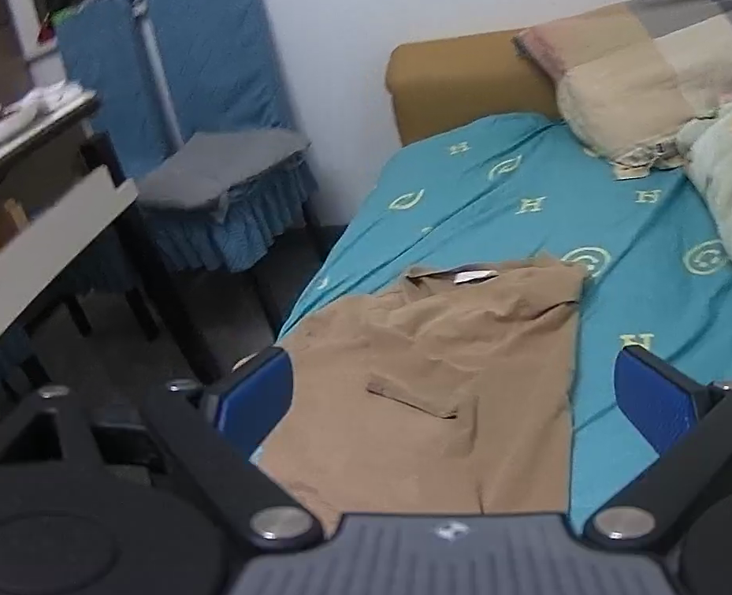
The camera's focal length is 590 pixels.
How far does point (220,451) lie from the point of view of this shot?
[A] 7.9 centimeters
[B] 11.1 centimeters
[A]
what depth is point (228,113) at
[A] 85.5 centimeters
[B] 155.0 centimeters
[B]
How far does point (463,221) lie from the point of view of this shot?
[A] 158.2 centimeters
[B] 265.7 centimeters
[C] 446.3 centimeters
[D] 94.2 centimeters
[D]
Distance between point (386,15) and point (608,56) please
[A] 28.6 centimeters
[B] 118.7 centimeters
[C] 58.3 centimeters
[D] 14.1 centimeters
[C]
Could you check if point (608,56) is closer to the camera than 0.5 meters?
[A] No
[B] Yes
[A]
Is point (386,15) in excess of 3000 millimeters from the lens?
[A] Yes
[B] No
[B]
